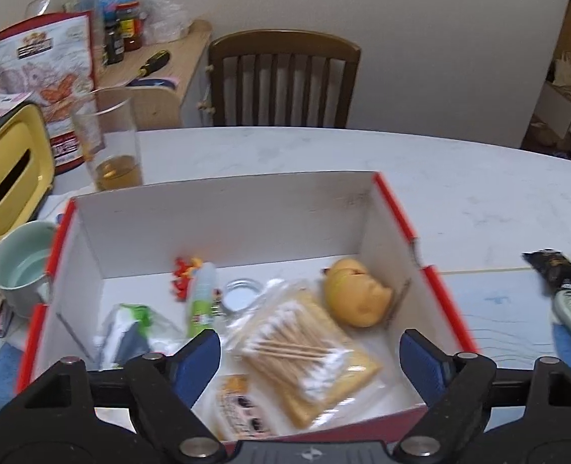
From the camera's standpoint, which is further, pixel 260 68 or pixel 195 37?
pixel 260 68

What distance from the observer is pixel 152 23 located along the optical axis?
87.8 cm

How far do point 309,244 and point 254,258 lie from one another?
57mm

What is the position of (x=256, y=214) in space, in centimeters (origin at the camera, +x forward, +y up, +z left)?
(34.3, 1.6, 2.7)

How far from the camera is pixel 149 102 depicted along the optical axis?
0.570m

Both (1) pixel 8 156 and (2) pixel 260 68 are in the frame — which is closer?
(1) pixel 8 156

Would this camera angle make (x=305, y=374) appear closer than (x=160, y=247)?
Yes

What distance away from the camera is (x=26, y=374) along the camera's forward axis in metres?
0.174

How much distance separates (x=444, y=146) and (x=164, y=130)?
47.3 cm

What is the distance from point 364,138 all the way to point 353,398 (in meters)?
0.436

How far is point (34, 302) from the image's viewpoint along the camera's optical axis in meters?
0.272

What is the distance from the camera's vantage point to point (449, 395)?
7.3cm

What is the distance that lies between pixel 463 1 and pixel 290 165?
3.284 ft

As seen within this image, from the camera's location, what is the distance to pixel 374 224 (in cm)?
34.3

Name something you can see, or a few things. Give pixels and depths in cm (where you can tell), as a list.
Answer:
- small round lid (241,295)
- table (490,192): 50.7 cm

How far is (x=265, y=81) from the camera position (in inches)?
44.08

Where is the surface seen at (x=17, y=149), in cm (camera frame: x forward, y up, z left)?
(36.5, 10.2, 32.6)

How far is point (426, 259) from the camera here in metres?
0.402
